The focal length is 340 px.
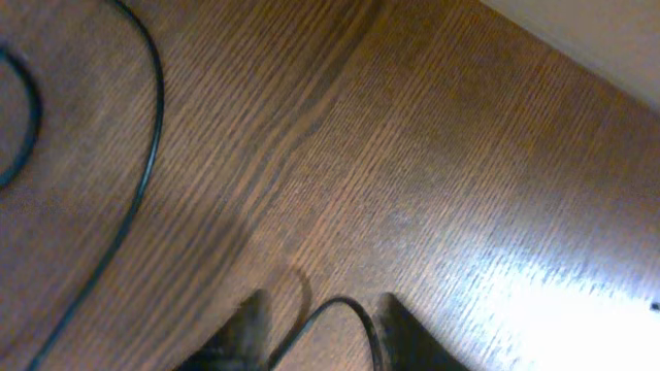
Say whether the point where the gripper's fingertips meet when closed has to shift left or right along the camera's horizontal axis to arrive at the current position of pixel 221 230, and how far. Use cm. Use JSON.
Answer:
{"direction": "left", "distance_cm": 5.1}

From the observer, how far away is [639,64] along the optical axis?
6.76 inches

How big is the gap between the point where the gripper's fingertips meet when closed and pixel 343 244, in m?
0.071

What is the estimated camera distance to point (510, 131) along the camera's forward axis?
0.574 ft

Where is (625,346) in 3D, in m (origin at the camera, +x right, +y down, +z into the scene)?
(0.152, 0.082, 0.169)

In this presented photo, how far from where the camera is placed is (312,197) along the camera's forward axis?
0.547 ft

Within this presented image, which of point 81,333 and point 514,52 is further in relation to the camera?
point 514,52

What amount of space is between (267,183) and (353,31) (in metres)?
0.091

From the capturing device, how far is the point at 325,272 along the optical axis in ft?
0.538

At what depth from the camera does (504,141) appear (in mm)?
174

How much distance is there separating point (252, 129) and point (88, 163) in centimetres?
8.2

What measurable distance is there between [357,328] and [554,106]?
15.5cm

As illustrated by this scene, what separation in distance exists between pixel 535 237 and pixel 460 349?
6.9 centimetres

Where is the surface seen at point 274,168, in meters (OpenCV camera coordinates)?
(-0.026, -0.008, 0.167)

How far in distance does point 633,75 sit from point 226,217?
225 millimetres

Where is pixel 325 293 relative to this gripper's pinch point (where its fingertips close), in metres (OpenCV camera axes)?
(-0.001, 0.018, 0.068)

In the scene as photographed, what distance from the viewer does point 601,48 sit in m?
0.174

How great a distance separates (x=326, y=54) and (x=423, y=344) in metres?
0.149

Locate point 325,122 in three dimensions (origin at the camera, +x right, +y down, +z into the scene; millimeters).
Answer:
(-1, -32, 170)

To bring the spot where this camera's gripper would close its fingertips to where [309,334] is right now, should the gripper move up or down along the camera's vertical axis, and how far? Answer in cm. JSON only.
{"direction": "down", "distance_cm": 3.7}

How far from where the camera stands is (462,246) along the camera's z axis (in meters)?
0.169

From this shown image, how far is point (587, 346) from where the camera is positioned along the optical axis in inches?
6.61

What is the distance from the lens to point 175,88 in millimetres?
168
